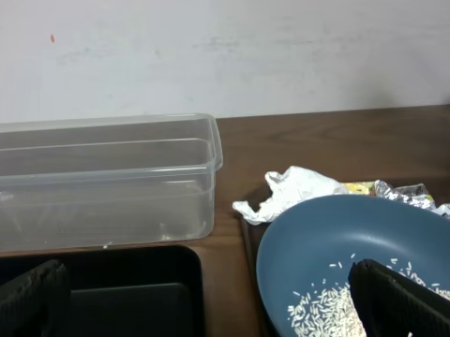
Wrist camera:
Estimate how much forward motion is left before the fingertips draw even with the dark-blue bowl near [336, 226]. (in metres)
Roughly 0.183 meters.
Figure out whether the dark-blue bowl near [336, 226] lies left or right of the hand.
Right.
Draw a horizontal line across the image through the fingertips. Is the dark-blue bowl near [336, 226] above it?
Yes.
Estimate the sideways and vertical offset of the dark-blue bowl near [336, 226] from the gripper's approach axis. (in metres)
Right: 0.130 meters / down: 0.116 meters.
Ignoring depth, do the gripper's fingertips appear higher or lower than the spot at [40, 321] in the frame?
Higher.
